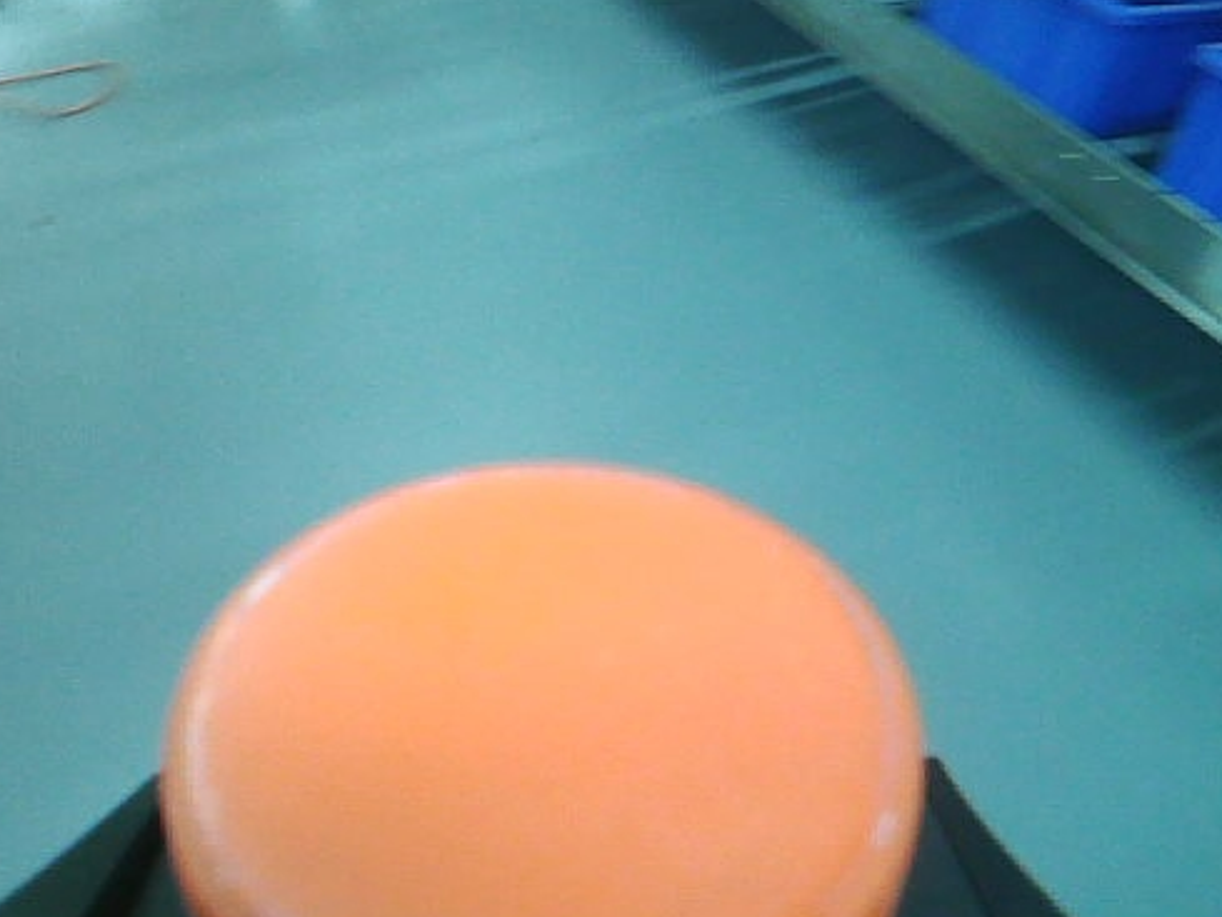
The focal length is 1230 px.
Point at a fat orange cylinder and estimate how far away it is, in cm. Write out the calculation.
Position in the image: (538, 718)
Opposite edges: (163, 804), (920, 804)
Size in pixels = 920 − 163 = 757 px
Physical size ≈ 4.8 cm
Depth = focal length × physical size ÷ size in pixels = 1230 × 4.8 ÷ 757 = 7.8 cm
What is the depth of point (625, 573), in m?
0.092
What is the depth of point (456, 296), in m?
1.820
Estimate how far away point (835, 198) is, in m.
2.011
